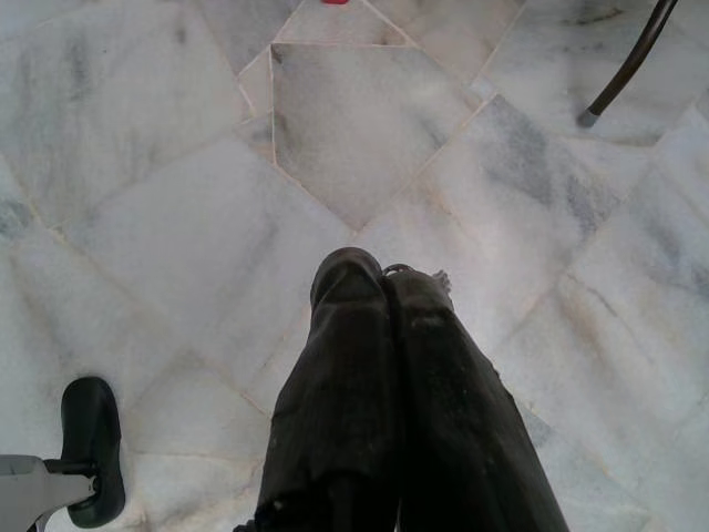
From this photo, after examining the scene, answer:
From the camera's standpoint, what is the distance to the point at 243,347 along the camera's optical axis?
0.647 metres

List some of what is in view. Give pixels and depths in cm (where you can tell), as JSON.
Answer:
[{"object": "keys", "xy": [445, 279]}, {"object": "floor", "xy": [166, 222], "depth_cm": 67.1}]

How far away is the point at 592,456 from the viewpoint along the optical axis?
664 millimetres

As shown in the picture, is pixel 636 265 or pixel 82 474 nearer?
pixel 82 474

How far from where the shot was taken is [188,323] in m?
0.649

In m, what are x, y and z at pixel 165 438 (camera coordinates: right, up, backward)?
(-0.263, -0.243, -0.626)

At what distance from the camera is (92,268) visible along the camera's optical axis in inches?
25.85

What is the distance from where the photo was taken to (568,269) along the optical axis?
2.293 feet

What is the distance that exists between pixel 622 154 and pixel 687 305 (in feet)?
0.847

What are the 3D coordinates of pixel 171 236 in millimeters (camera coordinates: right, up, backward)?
(-272, 39, -668)

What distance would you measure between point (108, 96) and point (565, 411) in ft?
2.777

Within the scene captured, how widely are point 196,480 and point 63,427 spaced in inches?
7.47

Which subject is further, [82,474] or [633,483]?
[633,483]

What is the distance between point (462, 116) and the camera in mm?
723

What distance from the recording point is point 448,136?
716 millimetres

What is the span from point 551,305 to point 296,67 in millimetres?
545

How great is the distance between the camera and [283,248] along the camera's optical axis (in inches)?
26.42
